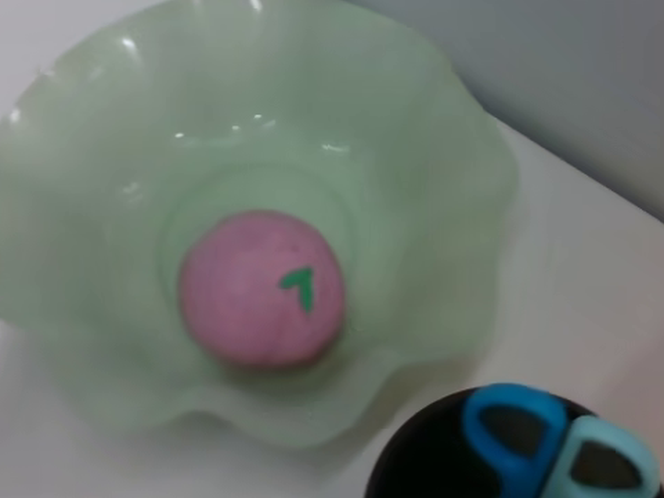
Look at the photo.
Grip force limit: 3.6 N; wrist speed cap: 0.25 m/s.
Operator: Tell me how far into the scene the peach seen at (262, 288) sits, measured from the camera. Round it.
Robot: I'd estimate 12 inches.
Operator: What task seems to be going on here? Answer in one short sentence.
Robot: It looks like a pick-and-place task with the round pink object and the green dish, though one frame can't show whether it is being put in or taken out.
Operator: Between pixel (278, 408) and pixel (494, 64), which is nearer the lens?
Robot: Pixel (278, 408), it seems.
Operator: What's the range from the camera to the fruit plate seen at (71, 162)? Round it.
Robot: About 15 inches from the camera.
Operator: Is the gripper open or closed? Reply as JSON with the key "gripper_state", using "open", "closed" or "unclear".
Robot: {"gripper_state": "unclear"}
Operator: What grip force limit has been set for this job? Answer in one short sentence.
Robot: The grip force limit is 3.6 N.
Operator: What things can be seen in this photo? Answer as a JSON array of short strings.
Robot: ["pale green bowl with a wavy rim", "round pink object with a green mark", "black rounded object with blue and light teal loop-shaped parts", "white surface", "grey background area"]
